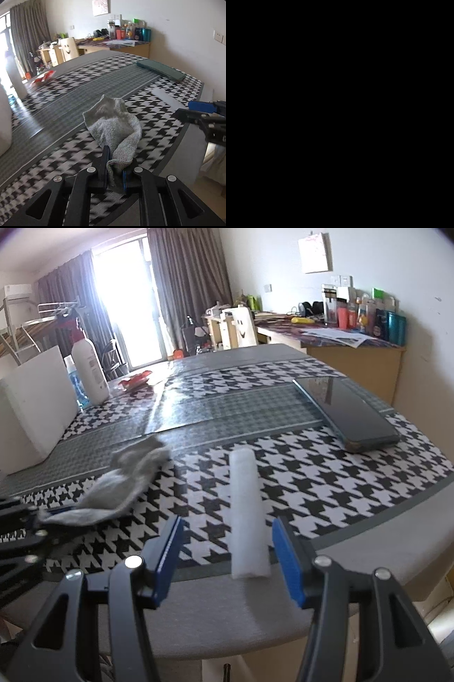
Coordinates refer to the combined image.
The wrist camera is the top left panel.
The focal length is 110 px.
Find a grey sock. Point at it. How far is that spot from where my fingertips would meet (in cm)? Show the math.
Where the fingertips would meet: at (113, 149), depth ≈ 13.1 cm
Grey sock: at (113, 122), depth ≈ 15.2 cm
Forward = object depth - fingertip depth = 15.2 - 13.1 = 2.1 cm
Right of the fingertips ≈ -0.1 cm
Down from the fingertips ≈ -3.2 cm
Total distance = √(forward² + right² + down²) = √(2.1² + (-0.1)² + (-3.2)²) = 3.8 cm
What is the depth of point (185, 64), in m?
0.765
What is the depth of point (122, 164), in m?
0.088
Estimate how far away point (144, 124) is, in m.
0.168
